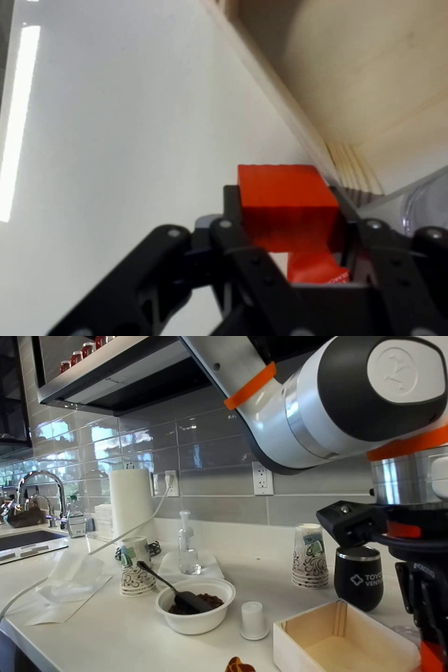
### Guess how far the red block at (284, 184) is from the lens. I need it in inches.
6.3 in

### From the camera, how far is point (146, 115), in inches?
8.7 in

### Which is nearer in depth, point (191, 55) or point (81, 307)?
point (81, 307)

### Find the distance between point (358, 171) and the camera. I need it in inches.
7.4 in

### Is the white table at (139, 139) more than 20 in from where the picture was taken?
no

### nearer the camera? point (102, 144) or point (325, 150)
point (325, 150)

